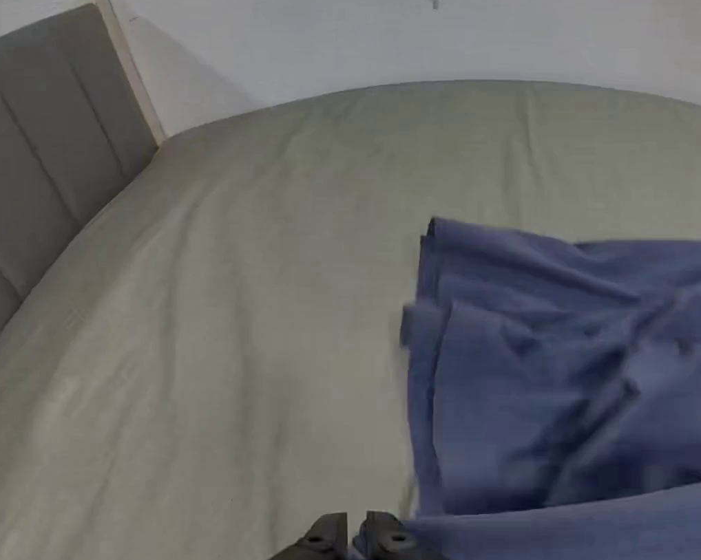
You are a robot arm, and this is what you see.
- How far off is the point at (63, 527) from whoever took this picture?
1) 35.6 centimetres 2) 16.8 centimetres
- 2)
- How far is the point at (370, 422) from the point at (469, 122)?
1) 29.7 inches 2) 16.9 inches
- 2)
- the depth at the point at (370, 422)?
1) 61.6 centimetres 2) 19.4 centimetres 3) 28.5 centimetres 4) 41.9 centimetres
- 2)
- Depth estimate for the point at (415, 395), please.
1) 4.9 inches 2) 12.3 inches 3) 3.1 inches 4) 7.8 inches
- 4)
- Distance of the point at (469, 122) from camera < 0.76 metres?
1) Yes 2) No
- 1)
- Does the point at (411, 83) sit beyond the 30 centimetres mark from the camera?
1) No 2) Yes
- 2)
